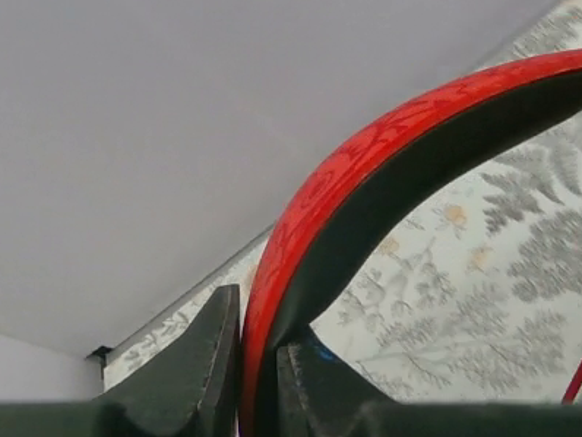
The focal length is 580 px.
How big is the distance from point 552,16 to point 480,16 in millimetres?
55

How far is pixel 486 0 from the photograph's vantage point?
0.48 metres

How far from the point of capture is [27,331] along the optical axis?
24.62 inches

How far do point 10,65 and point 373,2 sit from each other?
28.7cm

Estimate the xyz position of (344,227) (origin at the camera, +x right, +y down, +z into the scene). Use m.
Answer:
(0.010, 0.002, 0.109)

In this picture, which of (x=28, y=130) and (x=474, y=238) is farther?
(x=28, y=130)

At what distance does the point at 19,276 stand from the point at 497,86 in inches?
22.32

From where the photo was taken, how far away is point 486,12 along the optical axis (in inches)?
19.38

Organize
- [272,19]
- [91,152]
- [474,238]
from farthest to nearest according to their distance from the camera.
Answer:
[91,152]
[272,19]
[474,238]

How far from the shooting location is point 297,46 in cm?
47.4

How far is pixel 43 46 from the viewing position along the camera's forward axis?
1.395ft

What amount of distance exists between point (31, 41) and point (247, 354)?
0.40 metres

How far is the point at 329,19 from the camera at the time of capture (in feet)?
1.53

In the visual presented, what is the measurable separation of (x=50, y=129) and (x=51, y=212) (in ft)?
0.30

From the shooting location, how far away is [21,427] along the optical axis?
1.26 inches

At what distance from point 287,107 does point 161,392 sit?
44.9 cm

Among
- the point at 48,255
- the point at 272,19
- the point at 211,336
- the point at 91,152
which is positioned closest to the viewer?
the point at 211,336

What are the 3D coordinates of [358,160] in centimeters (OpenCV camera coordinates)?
(1.3, -1.1, 10.9)

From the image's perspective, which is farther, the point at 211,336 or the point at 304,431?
the point at 211,336

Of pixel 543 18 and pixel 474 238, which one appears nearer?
pixel 474 238

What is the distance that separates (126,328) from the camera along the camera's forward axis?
2.169ft

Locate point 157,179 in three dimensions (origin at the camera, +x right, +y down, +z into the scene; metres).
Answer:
(-0.125, -0.037, 0.530)

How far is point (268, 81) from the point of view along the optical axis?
1.609 feet
